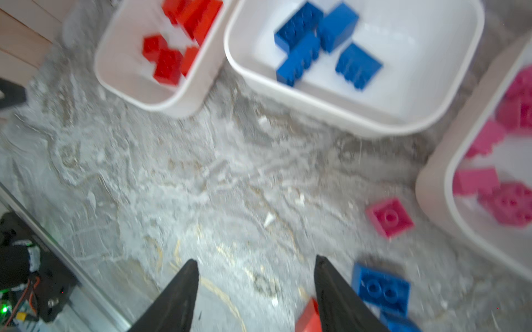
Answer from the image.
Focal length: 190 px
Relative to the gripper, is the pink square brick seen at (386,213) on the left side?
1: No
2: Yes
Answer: 1
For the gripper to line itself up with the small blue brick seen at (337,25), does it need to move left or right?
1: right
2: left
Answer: 1
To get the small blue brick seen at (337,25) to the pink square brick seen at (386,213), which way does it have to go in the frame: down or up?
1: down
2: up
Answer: 1
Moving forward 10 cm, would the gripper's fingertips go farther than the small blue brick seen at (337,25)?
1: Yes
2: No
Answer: 2
